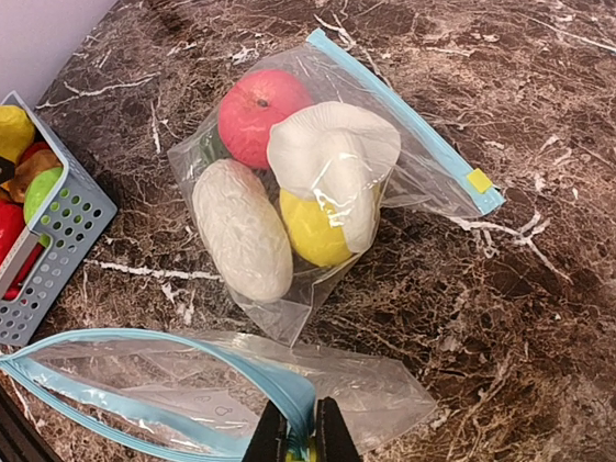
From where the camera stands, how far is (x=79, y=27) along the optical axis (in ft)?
1.827

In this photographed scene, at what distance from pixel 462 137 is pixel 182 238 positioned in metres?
0.245

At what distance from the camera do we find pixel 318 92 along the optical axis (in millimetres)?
259

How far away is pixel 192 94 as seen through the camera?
37.7cm

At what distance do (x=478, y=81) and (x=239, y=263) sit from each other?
0.253 m

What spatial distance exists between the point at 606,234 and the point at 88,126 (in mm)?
558

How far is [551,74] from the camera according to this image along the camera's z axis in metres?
0.275

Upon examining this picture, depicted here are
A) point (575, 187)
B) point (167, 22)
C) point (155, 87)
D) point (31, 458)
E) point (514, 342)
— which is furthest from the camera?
point (167, 22)

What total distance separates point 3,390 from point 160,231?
27.9cm

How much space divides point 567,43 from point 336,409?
39.5 cm

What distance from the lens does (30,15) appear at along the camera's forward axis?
45.7 centimetres

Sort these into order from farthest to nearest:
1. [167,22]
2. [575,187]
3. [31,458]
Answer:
[167,22] > [31,458] > [575,187]

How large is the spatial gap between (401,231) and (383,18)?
0.793 ft

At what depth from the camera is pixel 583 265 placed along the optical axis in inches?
8.47

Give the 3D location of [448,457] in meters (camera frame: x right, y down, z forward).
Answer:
(0.089, 0.142, 0.197)

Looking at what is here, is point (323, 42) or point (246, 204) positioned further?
point (323, 42)

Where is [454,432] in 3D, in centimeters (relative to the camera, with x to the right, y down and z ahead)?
(9.2, 12.7, 20.2)

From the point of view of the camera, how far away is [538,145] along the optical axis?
0.256 m

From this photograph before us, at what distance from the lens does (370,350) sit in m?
0.237

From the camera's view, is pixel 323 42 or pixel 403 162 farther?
pixel 323 42

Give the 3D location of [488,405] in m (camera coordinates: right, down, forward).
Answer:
(0.114, 0.111, 0.203)

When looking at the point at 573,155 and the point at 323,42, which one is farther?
the point at 323,42

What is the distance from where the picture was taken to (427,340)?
229mm
